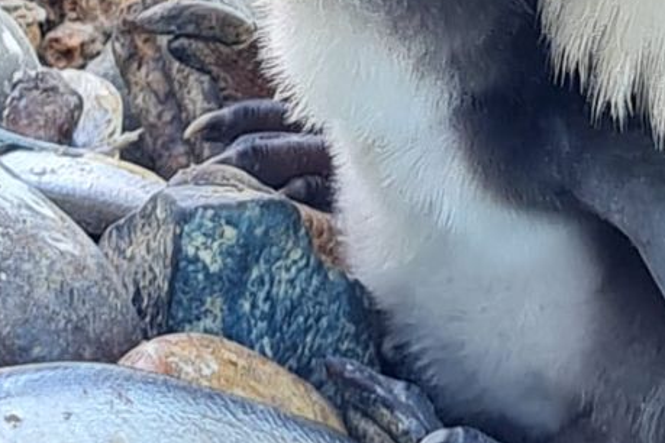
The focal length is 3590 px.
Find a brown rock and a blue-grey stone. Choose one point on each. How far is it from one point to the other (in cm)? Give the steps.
Brown rock: pixel (231, 374), depth ≈ 39.1 cm
Blue-grey stone: pixel (241, 277), depth ≈ 40.9 cm
Offset in the image plane ≈ 0.8 cm
Depth offset = 40.9 - 39.1 = 1.8 cm
Distance = sqrt(offset in the image plane^2 + depth offset^2) = sqrt(0.8^2 + 1.8^2) = 2.0 cm
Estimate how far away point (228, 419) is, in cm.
37.4
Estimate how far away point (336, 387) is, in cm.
41.3
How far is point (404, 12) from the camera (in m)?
0.414
